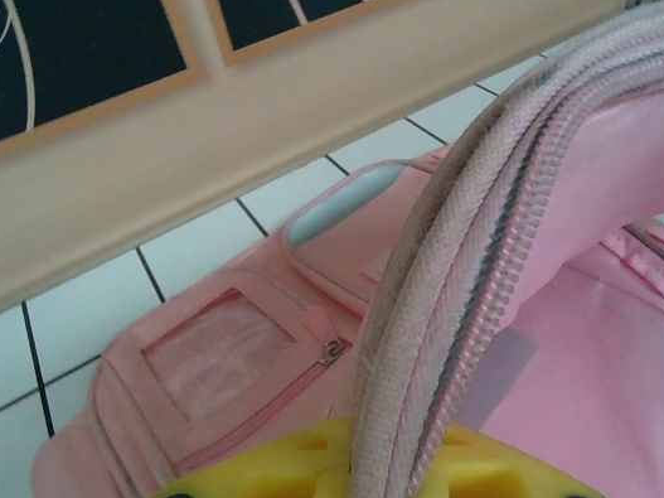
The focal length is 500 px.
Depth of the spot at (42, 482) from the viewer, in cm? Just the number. 29.0
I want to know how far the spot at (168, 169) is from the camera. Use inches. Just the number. 18.5
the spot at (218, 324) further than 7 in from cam Yep.
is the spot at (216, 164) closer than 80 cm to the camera Yep.
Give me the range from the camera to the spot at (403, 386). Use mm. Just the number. 63
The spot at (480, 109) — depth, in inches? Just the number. 20.6
